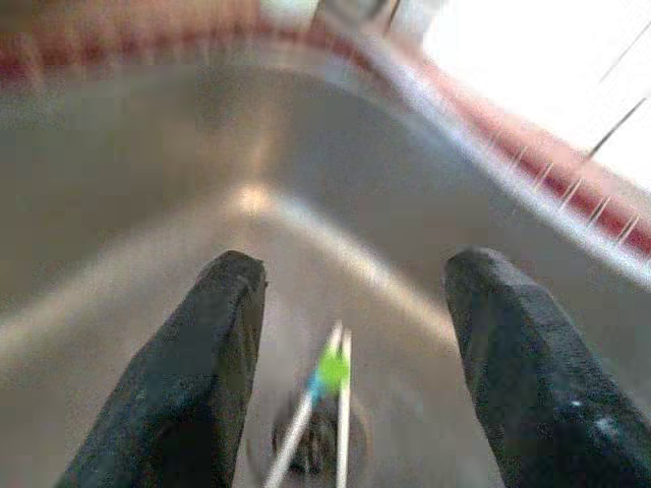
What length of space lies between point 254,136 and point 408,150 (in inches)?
4.45

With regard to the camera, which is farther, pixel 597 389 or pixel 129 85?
pixel 129 85

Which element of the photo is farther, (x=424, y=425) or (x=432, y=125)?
(x=424, y=425)

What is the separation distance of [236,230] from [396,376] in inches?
6.84

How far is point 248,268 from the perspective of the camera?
3.43 inches

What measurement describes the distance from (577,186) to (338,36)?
190 millimetres

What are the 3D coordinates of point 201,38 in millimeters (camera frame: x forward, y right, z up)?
(243, -73, 120)

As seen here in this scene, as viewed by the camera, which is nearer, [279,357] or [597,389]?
[597,389]

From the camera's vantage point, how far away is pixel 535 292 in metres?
0.07

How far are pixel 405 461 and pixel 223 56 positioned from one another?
290 millimetres

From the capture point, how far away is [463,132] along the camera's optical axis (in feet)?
0.85

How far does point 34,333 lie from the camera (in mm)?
247

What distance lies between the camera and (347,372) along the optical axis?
0.30m

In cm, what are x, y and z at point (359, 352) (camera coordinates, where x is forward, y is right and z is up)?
(31.4, 2.7, -8.7)

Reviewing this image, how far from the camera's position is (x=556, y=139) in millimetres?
299

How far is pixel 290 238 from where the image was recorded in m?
0.35

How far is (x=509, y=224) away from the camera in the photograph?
254 mm
